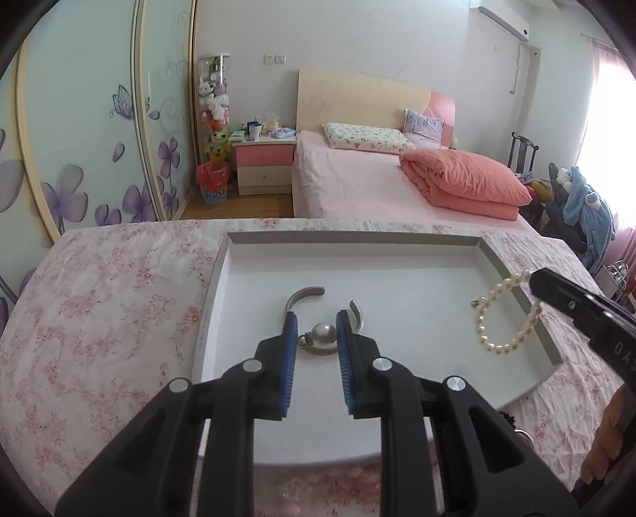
Compute the depth of the spot at (375, 115) in camera coordinates.
Answer: about 1.76m
Compute the depth of the spot at (314, 102) in camera coordinates.
Answer: about 1.66m
distance from camera to the spot at (182, 282)?
Answer: about 0.22m
Is the camera more than 0.7m away from the spot at (189, 148)?
Answer: yes
Estimate the real-world distance between the spot at (375, 115) and the spot at (262, 207).
Answer: about 1.23m
Find which of the spot at (464, 360) and the spot at (318, 162) lies farther from the camera.
Answer: the spot at (318, 162)
Estimate the distance between the camera and the spot at (262, 207).
Answer: about 1.73m
